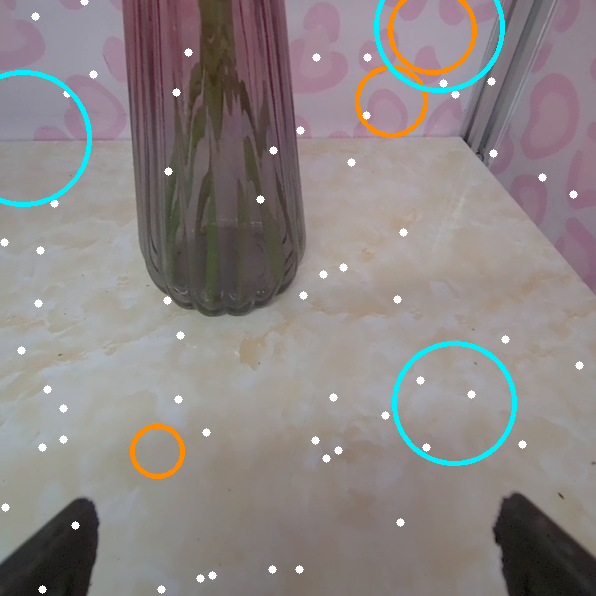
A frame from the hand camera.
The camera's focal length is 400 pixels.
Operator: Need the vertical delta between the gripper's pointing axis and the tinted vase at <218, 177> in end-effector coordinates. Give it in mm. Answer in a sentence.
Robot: For the arm to point straight at the tinted vase at <218, 177>, its up/down shift in the gripper's own frame is 46 mm up.
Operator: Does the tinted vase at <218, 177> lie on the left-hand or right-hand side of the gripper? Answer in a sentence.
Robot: To bring the tool in line with the tinted vase at <218, 177>, nudge it left.
